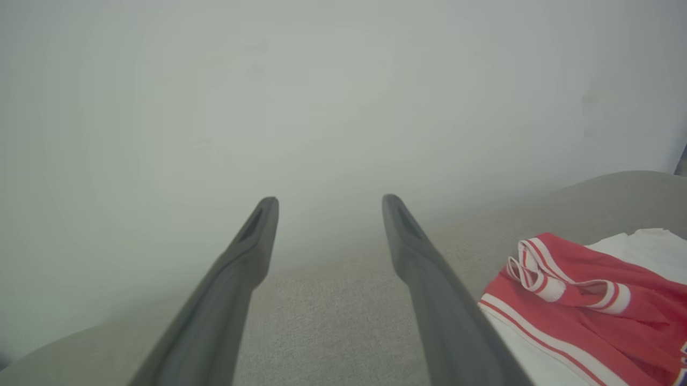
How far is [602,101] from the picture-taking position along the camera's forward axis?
594 mm

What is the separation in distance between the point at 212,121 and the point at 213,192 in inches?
4.73

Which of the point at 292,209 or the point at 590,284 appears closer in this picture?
the point at 590,284

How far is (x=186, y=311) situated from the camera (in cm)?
6.0

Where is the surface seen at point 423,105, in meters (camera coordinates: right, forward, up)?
(0.150, 0.485, 0.148)

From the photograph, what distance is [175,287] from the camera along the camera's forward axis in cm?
49.4

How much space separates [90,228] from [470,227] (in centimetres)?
61.1

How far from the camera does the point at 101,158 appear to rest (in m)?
0.387

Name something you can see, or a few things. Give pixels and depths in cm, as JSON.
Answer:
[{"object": "plain pale wall", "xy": [322, 108], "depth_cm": 44.2}]

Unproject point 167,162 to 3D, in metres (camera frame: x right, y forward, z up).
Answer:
(-0.278, 0.413, 0.036)

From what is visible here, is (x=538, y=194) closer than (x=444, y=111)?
No

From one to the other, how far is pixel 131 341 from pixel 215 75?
358 millimetres

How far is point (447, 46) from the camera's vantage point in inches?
17.97

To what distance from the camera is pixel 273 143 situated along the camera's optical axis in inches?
17.44

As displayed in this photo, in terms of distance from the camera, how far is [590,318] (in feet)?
0.684

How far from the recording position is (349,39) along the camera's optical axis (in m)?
0.414

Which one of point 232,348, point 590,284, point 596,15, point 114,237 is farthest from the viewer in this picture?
point 596,15

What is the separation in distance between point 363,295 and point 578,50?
2.198 ft
